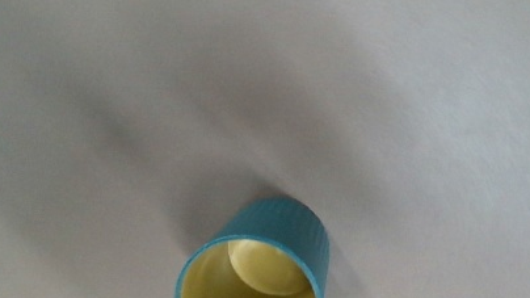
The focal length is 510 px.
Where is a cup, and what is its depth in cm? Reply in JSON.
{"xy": [248, 297], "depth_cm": 34.9}
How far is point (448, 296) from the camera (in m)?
0.348
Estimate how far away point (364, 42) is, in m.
0.315
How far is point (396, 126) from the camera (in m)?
0.325
